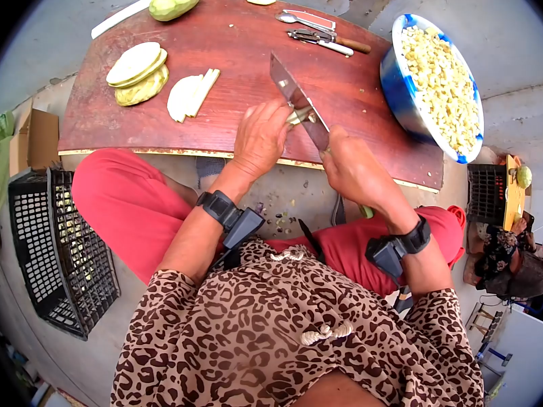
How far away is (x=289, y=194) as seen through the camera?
65.8 cm

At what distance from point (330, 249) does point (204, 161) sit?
40.8cm

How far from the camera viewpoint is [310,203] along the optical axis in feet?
2.210

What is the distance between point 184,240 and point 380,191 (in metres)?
0.261

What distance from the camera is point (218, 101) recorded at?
0.332 metres

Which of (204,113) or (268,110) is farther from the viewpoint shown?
(204,113)

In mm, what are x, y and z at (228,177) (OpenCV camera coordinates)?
(-64, -39, 306)

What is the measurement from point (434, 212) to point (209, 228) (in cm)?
37.4

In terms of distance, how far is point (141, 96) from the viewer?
284mm

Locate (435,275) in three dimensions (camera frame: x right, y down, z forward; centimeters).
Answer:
(23.3, 10.2, 21.6)

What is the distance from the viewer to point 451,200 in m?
0.800

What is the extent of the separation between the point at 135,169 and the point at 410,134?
564mm

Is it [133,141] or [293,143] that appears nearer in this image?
[133,141]

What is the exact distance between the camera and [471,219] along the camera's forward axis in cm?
83.5

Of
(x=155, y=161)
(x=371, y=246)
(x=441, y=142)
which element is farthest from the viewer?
(x=155, y=161)

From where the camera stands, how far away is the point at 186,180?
1.997ft

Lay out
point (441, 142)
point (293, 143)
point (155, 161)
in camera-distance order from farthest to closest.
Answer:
point (155, 161), point (293, 143), point (441, 142)

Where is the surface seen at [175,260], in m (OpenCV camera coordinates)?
(-0.134, 0.078, 0.258)

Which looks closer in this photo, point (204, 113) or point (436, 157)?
point (204, 113)

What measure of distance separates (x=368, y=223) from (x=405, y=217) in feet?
0.555

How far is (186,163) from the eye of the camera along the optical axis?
601mm

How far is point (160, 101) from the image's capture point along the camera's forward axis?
12.14 inches

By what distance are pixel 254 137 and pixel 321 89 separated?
0.188 m
